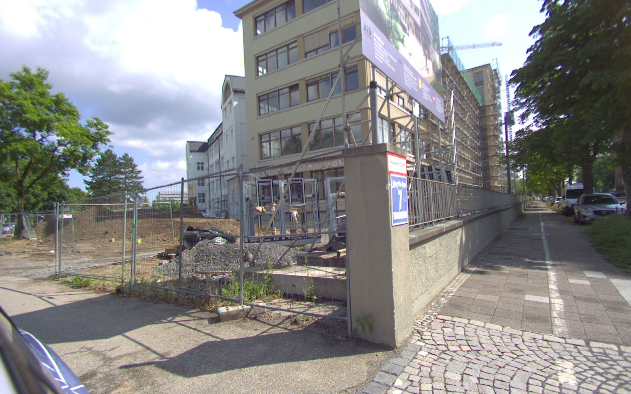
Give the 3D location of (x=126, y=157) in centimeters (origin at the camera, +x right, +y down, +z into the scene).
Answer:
(-4489, -911, 7999)

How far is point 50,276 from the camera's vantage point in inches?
371

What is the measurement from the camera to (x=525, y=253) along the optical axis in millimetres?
8234

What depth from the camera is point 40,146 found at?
73.0 ft

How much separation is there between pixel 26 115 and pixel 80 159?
3884mm

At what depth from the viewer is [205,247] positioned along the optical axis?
10143mm

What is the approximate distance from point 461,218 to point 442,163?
1342 inches

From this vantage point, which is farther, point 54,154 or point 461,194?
point 54,154

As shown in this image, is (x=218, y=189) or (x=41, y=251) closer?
(x=41, y=251)

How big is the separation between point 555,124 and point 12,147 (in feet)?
109

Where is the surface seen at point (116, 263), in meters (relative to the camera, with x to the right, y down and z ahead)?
(-6.96, 2.36, 11.77)

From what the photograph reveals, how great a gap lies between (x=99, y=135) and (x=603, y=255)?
2837 cm

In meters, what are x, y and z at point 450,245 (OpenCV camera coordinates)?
(2.34, 0.80, 5.48)

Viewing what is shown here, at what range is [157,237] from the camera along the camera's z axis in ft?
64.6

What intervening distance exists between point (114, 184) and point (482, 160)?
267ft

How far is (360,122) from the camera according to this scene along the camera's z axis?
4906 mm

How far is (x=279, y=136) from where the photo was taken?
101ft

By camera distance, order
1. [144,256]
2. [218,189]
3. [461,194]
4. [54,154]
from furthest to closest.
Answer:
[218,189] → [54,154] → [144,256] → [461,194]

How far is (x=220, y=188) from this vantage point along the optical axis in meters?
71.4

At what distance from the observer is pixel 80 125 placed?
23.9m

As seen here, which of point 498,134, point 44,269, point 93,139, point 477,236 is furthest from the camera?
point 498,134

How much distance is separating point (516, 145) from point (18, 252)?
99.0 ft

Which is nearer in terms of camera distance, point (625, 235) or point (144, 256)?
point (625, 235)
